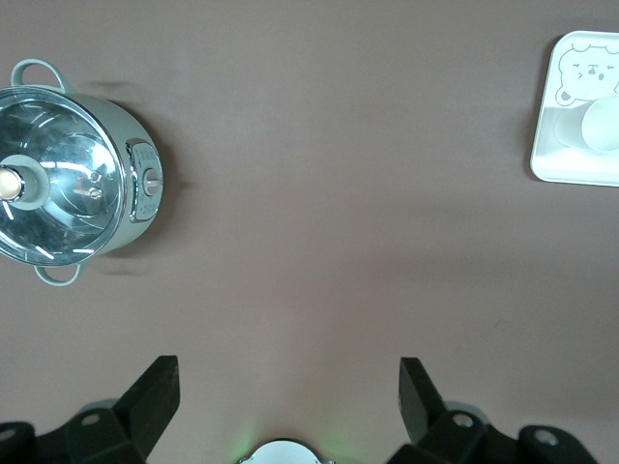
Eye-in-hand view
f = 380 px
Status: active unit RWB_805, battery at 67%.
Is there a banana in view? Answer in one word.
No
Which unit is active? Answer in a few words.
RWB_805
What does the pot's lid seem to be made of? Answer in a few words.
Clear glass
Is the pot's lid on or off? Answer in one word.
On
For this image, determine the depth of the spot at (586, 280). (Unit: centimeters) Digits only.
63.8
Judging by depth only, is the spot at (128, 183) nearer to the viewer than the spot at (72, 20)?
yes
